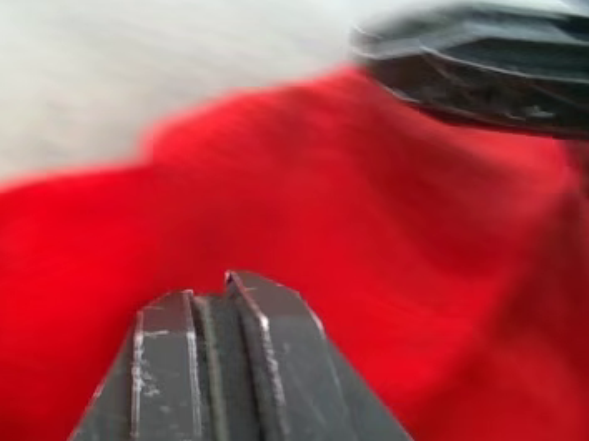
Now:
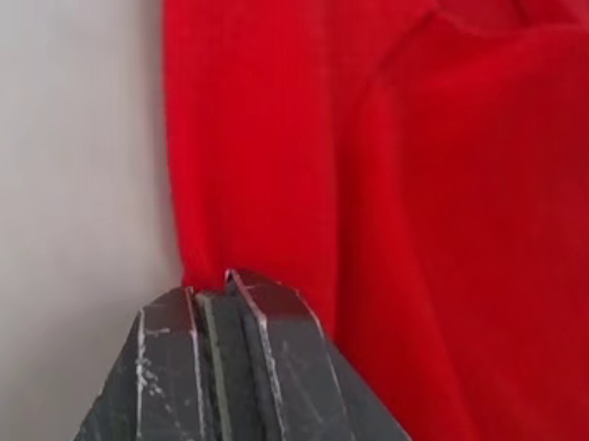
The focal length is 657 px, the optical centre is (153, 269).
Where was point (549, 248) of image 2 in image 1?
out of view
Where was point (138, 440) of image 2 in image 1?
on the gripper
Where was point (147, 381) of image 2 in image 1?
on the gripper
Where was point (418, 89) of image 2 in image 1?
hidden
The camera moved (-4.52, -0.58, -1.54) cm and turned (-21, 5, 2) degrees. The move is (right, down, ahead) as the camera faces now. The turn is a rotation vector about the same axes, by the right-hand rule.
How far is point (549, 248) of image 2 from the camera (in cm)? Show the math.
In image 1: out of view, so can't triangulate
Depth ~ 12.9 cm
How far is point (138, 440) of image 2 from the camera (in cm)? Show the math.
In image 1: it moves with the camera, so can't triangulate
Depth ~ 6.0 cm
